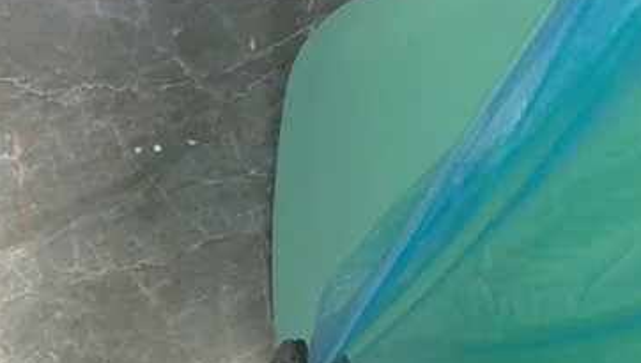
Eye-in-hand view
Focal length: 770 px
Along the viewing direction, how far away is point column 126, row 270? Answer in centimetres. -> 30
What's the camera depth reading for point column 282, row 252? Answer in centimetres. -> 30
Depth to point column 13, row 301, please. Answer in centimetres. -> 29
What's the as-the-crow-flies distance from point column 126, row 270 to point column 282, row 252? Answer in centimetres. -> 6
